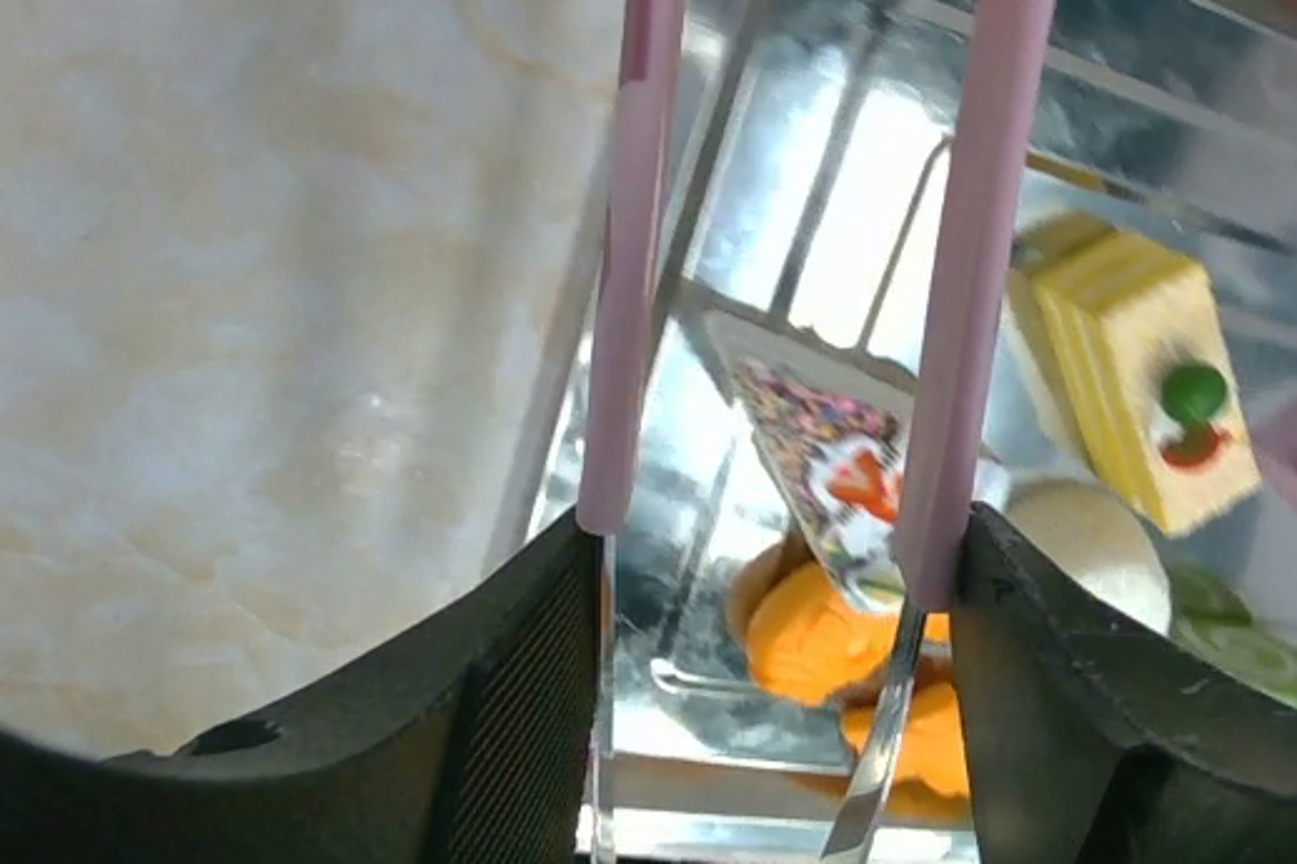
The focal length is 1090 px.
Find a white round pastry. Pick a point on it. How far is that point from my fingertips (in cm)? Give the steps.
Where the fingertips would meet: pixel (778, 531), depth ≈ 14.9 cm
White round pastry: pixel (1082, 527), depth ≈ 27.5 cm
Ahead = object depth - fingertip depth = 27.5 - 14.9 = 12.6 cm
Right of the fingertips ≈ 7.7 cm
Down from the fingertips ≈ 1.5 cm
Straight-line distance = sqrt(ahead^2 + right^2 + down^2) = sqrt(12.6^2 + 7.7^2 + 1.5^2) = 14.8 cm
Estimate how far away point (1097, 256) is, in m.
0.254
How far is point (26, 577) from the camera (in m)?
0.223
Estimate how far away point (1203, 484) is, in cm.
25.7
